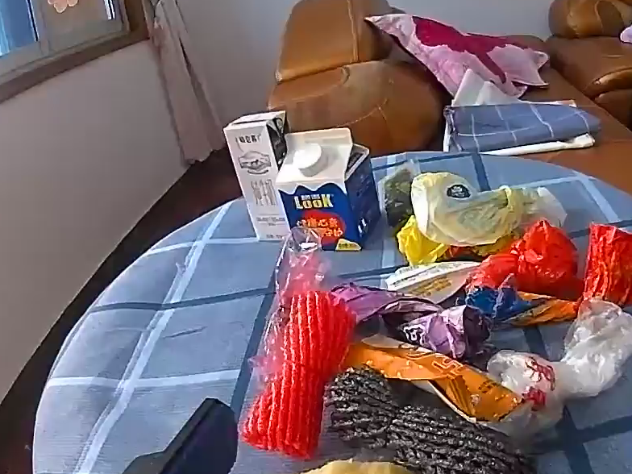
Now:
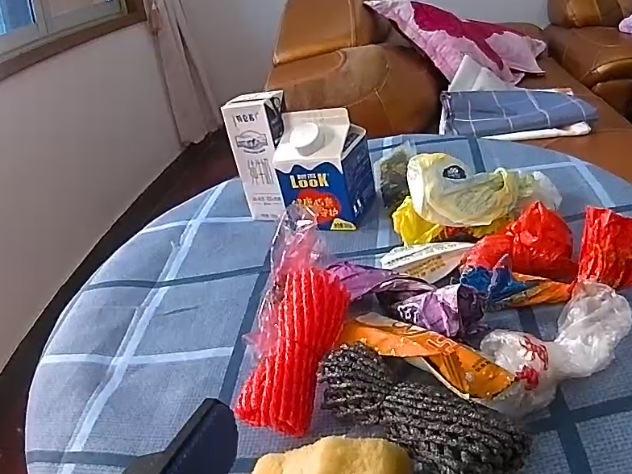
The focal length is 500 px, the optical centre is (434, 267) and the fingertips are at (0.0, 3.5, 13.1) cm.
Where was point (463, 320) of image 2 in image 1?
[469, 341]
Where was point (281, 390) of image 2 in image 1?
[288, 414]
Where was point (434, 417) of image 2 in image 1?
[441, 440]
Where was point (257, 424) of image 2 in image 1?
[264, 447]
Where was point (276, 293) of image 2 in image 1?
[281, 316]
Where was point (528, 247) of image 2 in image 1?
[533, 266]
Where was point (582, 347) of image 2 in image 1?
[589, 367]
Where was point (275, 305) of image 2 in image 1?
[280, 327]
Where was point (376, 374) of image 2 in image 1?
[382, 397]
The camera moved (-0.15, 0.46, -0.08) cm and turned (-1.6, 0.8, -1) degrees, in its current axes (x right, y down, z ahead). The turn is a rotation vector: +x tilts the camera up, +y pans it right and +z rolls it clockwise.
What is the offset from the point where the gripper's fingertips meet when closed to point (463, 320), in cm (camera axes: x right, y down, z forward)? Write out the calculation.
Match in image 1: (469, 341)
Lens distortion: small
With the camera's turn undone = (469, 341) rotated by (1.6, -0.8, 1) degrees = (461, 327)
Parallax in y = 327 - 320 = 7 px, too small to triangulate
Depth ≈ 30.6 cm
Right of the camera = (x - centre x) · depth / focal length = (463 - 434) · 30.6 / 500 = 1.8 cm
Down from the camera = (y - centre y) · depth / focal length = (320 - 267) · 30.6 / 500 = 3.2 cm
Offset = (right, down, depth) - fingertips = (1.8, 3.2, 30.6) - (0.0, 3.5, 13.1) = (1.8, -0.3, 17.5) cm
If I closed now, would that point be between the fingertips? no
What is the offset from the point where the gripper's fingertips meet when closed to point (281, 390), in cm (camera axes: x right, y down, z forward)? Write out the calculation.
Match in image 1: (288, 414)
Lens distortion: too large to triangulate
Depth ≈ 26.8 cm
Right of the camera ≈ -8.7 cm
Down from the camera ≈ 7.0 cm
Offset = (right, down, depth) - fingertips = (-8.7, 7.0, 26.8) - (0.0, 3.5, 13.1) = (-8.7, 3.5, 13.7) cm
If I closed now, would that point be between the fingertips? no
